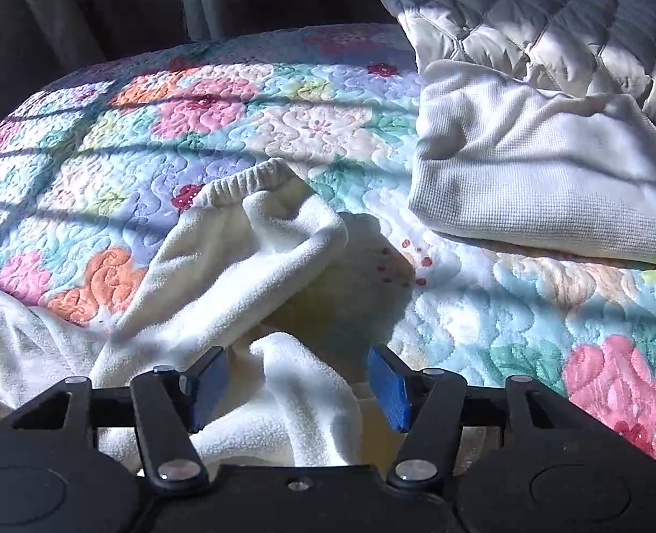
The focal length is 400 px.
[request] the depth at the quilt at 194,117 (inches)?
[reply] 19.3
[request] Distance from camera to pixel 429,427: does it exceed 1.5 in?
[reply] yes
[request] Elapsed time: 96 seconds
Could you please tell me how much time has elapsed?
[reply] 96 seconds
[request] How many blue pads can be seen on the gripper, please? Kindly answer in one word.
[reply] Two
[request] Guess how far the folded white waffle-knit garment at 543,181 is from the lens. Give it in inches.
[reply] 11.3
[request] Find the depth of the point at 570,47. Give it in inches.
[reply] 14.8
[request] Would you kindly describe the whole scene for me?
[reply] A floral quilt in pastel colors is spread out in bright light crossed by shadows. A crumpled white garment lies near the black gripper at the bottom, while a folded white textured cloth and a pale quilted item sit at the upper right. The background at the upper left is dark.
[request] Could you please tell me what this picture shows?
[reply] A black gripper with blue pads is held over a soft white garment on a colorful floral quilt, with more pale fabric items nearby.
